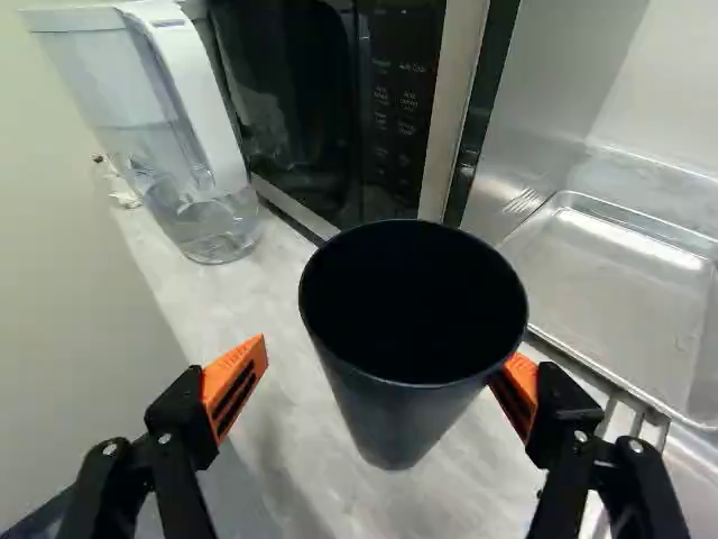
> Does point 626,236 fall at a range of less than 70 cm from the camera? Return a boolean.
true
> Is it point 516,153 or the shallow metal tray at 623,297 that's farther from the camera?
the shallow metal tray at 623,297
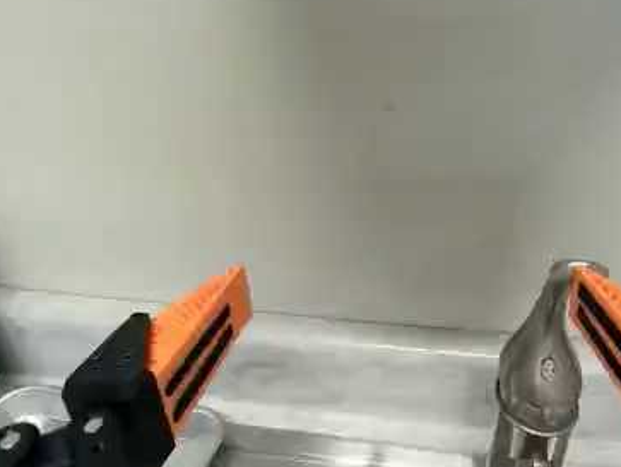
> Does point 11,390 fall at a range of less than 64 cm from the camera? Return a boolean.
true
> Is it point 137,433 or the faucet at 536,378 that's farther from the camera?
the faucet at 536,378
